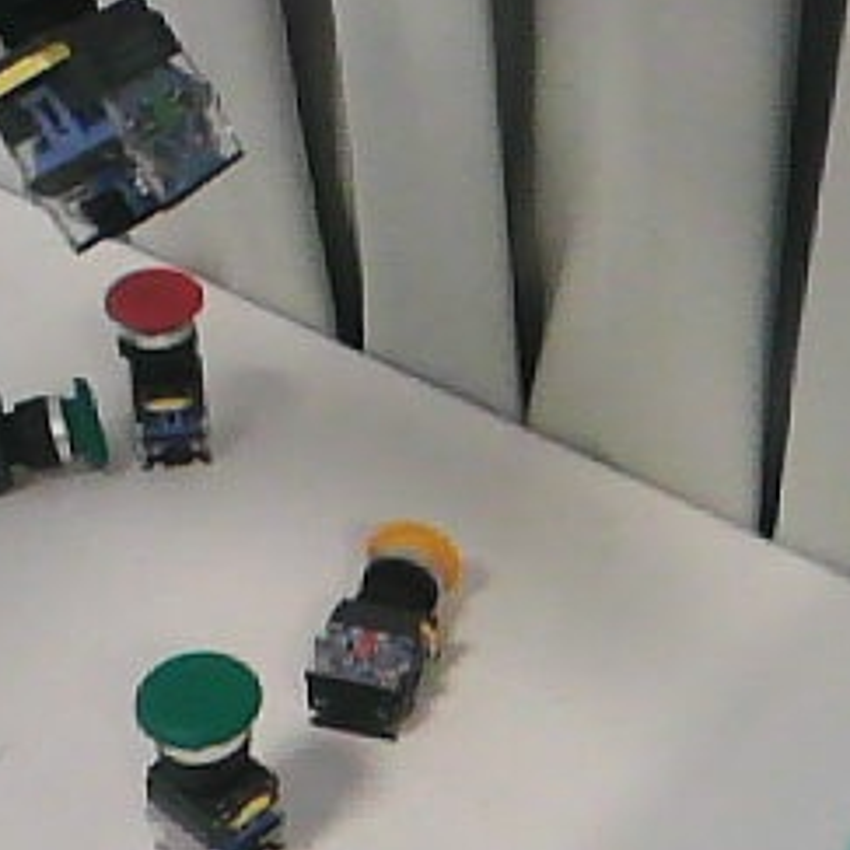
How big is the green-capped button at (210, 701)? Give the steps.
Physical span ≈ 3.7 cm
Edge pixels: (138, 701), (260, 701)
Span in the image = 260 − 138 = 122 px
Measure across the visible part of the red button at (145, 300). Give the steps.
Physical span ≈ 3.7 cm
Edge pixels: (106, 300), (201, 300)
Span in the image = 201 − 106 = 95 px
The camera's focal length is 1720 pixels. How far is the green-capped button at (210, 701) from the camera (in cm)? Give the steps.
Distance = focal length × physical span ÷ span in the image = 1720 × 3.7 ÷ 122 = 52.2 cm
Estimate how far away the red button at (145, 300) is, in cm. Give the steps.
Distance = focal length × physical span ÷ span in the image = 1720 × 3.7 ÷ 95 = 67.0 cm
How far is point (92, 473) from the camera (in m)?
0.71
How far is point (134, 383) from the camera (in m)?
0.69
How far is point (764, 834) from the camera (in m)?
0.60
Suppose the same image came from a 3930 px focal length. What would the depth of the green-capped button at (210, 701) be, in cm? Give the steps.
Distance = focal length × physical span ÷ span in the image = 3930 × 3.7 ÷ 122 = 119.2 cm
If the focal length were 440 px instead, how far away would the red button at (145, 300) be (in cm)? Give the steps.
Distance = focal length × physical span ÷ span in the image = 440 × 3.7 ÷ 95 = 17.1 cm
